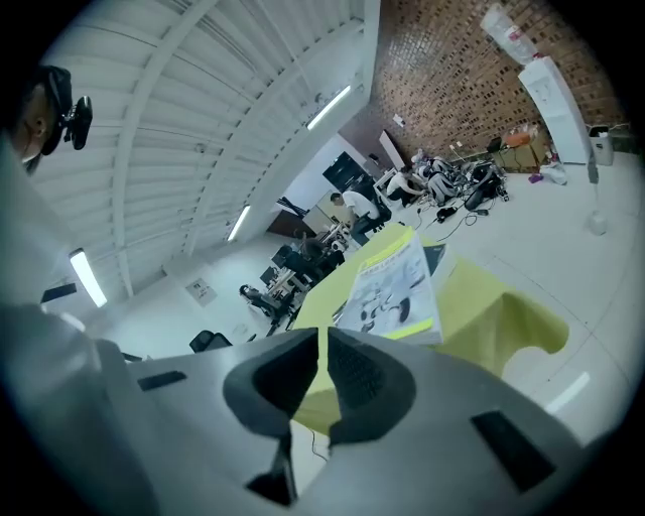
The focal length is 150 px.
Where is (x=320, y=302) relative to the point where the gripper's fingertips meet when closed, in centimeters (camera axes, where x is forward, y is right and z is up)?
(50.2, 0.1, -13.7)

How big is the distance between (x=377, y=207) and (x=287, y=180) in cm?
290.2

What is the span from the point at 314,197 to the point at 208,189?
3.669m

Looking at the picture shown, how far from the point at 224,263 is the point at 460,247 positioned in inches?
186.59

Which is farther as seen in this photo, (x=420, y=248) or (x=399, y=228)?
(x=399, y=228)

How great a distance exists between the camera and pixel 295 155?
3.562 metres

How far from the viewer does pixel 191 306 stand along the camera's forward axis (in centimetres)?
253.8

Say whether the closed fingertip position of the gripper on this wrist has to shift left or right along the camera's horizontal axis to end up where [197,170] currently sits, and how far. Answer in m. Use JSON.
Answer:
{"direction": "left", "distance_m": 1.984}

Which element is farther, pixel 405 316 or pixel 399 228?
pixel 399 228

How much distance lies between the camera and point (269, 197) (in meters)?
4.205

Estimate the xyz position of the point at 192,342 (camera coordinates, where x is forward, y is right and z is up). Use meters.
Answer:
(1.345, -1.539, -1.021)

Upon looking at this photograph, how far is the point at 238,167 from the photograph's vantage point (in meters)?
2.573

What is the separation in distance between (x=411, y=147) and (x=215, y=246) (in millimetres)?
5917

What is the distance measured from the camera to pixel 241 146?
216.5cm

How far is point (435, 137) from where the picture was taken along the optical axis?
2.086m

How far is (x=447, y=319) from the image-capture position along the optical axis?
0.175m

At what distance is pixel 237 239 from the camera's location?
4.526 m

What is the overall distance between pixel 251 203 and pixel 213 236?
142.1 centimetres

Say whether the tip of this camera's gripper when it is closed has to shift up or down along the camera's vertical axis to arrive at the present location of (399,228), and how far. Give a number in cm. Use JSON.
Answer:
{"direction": "up", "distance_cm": 16.2}

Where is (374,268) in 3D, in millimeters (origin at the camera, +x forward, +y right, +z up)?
(356, 125, -29)

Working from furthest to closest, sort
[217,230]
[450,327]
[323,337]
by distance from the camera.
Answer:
[217,230] → [323,337] → [450,327]

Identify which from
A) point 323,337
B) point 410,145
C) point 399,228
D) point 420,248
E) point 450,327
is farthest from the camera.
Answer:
point 410,145

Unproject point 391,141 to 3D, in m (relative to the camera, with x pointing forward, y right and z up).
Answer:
(3.521, 1.968, 3.276)

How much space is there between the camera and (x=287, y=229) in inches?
209.03

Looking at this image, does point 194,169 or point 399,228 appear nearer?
point 399,228

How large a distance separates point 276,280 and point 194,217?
231.2 cm

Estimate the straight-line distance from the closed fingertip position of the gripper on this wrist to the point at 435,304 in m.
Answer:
0.156
